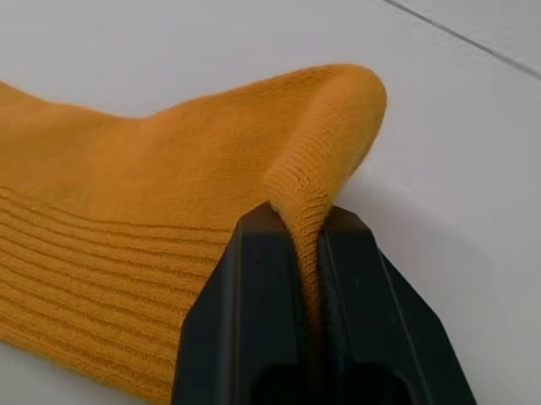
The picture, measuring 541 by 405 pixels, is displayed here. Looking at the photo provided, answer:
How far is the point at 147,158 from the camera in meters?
0.131

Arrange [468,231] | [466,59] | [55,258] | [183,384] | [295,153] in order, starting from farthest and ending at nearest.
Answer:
1. [466,59]
2. [468,231]
3. [55,258]
4. [295,153]
5. [183,384]

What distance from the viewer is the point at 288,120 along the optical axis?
0.115m

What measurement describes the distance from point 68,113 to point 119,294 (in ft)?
0.234

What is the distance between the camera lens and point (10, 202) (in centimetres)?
12.5

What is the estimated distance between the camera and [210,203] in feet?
0.377

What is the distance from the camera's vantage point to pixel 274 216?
0.081 meters

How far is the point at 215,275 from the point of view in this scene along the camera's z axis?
70mm

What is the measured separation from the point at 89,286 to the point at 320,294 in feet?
0.197

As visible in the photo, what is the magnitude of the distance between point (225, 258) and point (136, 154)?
0.237ft

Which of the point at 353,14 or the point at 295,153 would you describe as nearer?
the point at 295,153

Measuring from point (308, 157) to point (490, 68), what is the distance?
0.138 m

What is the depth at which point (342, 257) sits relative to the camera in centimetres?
6.9

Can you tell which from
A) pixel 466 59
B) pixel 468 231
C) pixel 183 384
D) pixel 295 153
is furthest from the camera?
pixel 466 59

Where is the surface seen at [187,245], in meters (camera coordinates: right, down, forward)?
(-0.018, 0.009, 0.110)

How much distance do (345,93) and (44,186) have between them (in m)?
0.084

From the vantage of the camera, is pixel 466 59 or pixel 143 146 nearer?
pixel 143 146

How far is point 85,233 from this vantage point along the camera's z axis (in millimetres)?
117

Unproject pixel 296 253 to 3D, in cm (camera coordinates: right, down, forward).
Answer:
(0.4, 0.8, 7.4)

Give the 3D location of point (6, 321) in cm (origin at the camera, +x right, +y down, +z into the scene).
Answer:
(-5.7, 2.6, 10.5)

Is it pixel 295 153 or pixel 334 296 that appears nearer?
pixel 334 296

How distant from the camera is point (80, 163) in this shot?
136 mm

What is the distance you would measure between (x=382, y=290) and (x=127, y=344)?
56 millimetres
